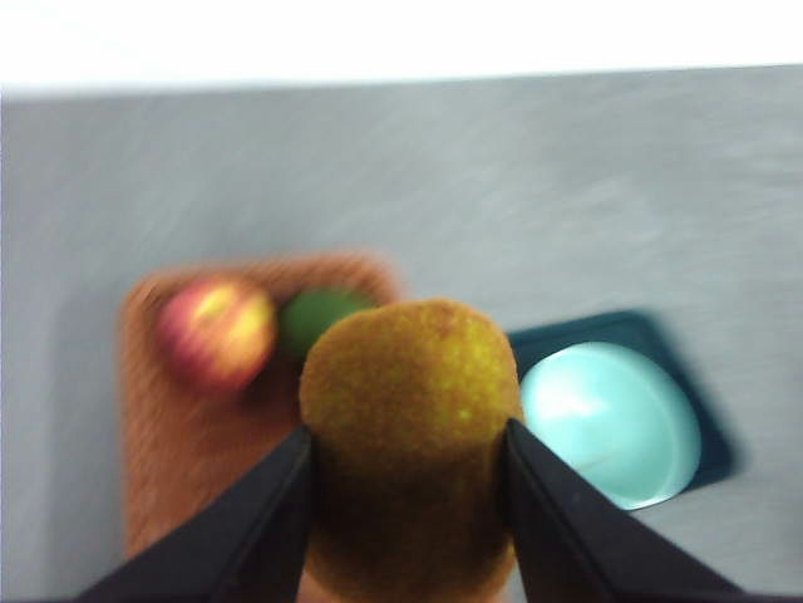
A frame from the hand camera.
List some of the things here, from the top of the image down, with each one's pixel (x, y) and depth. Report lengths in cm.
dark teal square tray: [638, 331], 54.1 cm
red yellow apple: [217, 334], 37.5 cm
light green bowl: [610, 412], 46.9 cm

